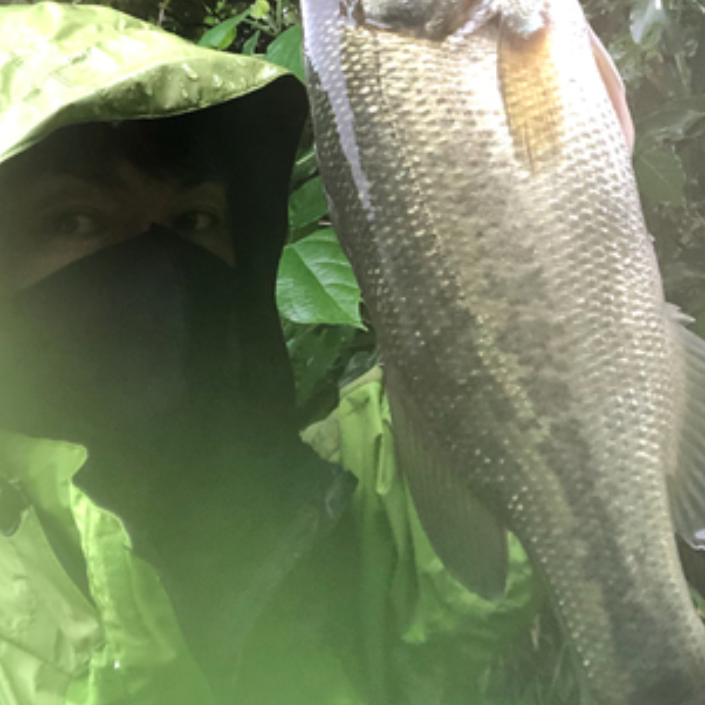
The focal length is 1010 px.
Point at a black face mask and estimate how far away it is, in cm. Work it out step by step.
Position in the image: (169, 420)
Edges: (66, 265), (277, 584)
Apparent size = √((277 - 66)² + (584 - 265)²) = 382 px
Real size ≈ 20.1 cm
Distance = focal length × real size / apparent size = 1010 × 20.1 / 382 = 53.1 cm
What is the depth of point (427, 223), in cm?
40.7
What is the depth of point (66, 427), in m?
0.52
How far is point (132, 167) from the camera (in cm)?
54.7
